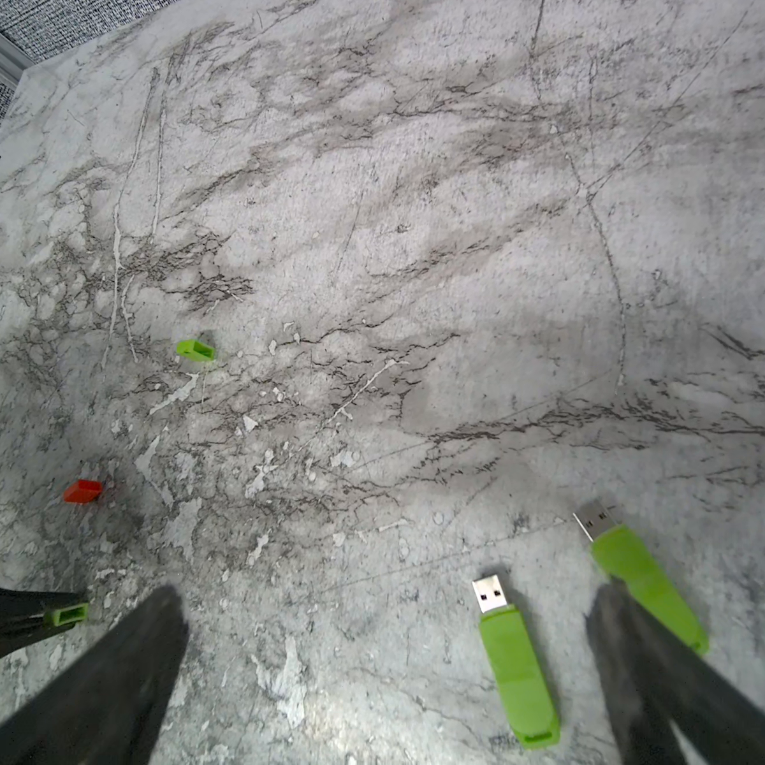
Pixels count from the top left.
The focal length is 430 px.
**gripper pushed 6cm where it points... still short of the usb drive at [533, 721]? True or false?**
False

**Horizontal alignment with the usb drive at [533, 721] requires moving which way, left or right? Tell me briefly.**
Right!

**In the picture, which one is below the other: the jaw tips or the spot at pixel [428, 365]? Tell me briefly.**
The jaw tips appear below the spot at pixel [428, 365] in the picture.

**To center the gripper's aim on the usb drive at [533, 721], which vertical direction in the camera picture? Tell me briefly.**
Down, as the camera sees it.

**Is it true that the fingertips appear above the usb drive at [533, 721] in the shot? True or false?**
True.

